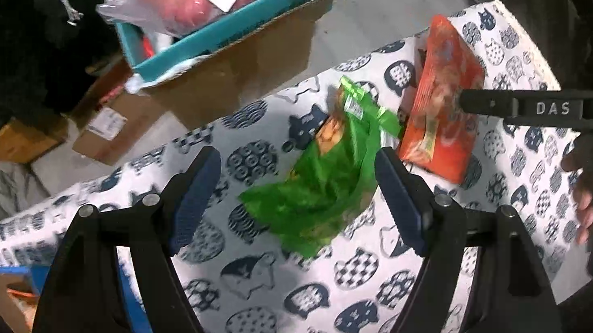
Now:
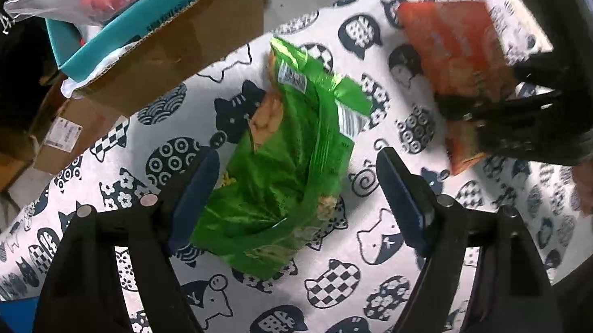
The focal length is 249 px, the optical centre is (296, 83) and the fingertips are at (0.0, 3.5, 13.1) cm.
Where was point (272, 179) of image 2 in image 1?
[333, 175]
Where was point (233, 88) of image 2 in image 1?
[304, 109]
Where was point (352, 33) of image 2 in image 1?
[394, 75]
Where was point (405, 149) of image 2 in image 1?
[424, 169]
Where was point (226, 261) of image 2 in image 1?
[280, 239]
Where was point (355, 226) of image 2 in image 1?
[380, 223]
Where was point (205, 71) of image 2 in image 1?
[282, 92]
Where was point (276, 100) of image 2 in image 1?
[338, 121]
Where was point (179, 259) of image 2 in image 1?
[238, 237]
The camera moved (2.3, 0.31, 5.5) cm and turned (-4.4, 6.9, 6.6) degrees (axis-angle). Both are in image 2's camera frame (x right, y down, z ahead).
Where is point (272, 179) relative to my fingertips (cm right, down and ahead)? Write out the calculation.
Same point in image 1: (333, 175)
Lens distortion: too large to triangulate
Depth ~ 10.9 cm
Right of the camera ~ -1.1 cm
Down from the camera ~ 4.5 cm
From the fingertips = (right, down, depth) - fingertips = (-1.1, 4.5, 10.9) - (0.0, 3.5, 13.1) = (-1.1, 1.0, -2.2) cm
Between the fingers? yes
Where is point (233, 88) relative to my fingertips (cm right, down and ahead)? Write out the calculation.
Same point in image 1: (304, 109)
Lens distortion: small
With the camera's turn undone = (304, 109) rotated by (4.4, -6.9, -6.6) degrees = (276, 90)
Shift in x = 276 - 233 = 43 px
Pixels from centre = 276 - 296 = -20 px
Depth = (focal length * move right - pixels from centre * move ahead) / shift = (249 * 2.3 - (-20) * 5.5) / 43 = (572.7 - (-110)) / 43 = 682.7 / 43 = 15.9 cm
Right of the camera = (x - centre x) * depth / focal length = (233 - 296) * 15.9 / 249 = -4.0 cm
Down from the camera = (y - centre y) * depth / focal length = (88 - 83) * 15.9 / 249 = 0.3 cm
From the fingertips = (right, down, depth) - fingertips = (-4.0, 0.3, 15.9) - (0.0, 3.5, 13.1) = (-4.0, -3.2, 2.8) cm
Between the fingers? no
